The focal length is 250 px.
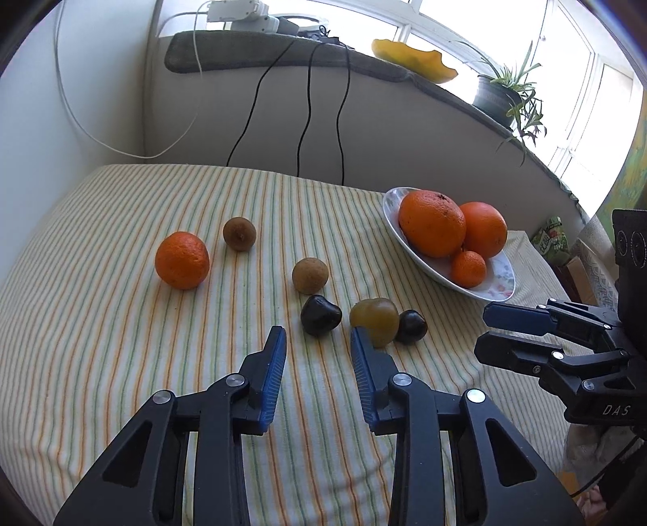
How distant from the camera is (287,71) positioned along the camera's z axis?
30.3 cm

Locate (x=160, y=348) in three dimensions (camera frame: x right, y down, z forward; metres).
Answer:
(-0.094, 0.048, 0.121)

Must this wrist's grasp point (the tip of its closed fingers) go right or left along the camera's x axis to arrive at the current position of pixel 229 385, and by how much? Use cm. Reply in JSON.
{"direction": "left", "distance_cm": 3.0}

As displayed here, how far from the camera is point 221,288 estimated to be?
0.536 feet

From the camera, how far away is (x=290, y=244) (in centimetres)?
21.0

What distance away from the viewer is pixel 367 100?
0.36m

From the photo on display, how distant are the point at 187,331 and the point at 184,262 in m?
0.04

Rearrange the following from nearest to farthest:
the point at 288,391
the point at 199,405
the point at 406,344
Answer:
1. the point at 199,405
2. the point at 288,391
3. the point at 406,344

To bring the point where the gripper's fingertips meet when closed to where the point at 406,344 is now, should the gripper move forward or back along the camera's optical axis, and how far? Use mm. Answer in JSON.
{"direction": "forward", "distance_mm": 39}

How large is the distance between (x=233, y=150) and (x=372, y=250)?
0.32 metres

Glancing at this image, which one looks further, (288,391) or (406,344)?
(406,344)

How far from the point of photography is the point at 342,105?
35.5cm

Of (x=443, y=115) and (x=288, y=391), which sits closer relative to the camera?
(x=288, y=391)

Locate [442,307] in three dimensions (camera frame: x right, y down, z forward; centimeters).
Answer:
(11.3, 3.5, 20.5)

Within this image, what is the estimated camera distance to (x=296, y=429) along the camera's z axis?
0.365 ft

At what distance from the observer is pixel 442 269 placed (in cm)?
22.7

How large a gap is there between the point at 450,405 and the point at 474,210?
234 millimetres

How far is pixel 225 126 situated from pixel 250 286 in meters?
0.33

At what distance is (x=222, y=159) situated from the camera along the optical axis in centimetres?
39.8

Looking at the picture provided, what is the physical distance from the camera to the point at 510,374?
0.16 m

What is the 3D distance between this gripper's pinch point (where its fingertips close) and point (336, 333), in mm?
36

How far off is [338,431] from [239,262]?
0.446 ft

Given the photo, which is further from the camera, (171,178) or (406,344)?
(171,178)

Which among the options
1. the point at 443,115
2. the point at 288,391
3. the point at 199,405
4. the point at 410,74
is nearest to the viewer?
the point at 199,405

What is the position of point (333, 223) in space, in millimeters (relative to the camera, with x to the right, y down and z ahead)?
(15, -46, 247)

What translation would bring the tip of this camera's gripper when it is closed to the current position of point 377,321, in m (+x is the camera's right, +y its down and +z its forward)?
(0.037, -0.002, 0.018)

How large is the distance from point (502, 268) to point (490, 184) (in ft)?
1.36
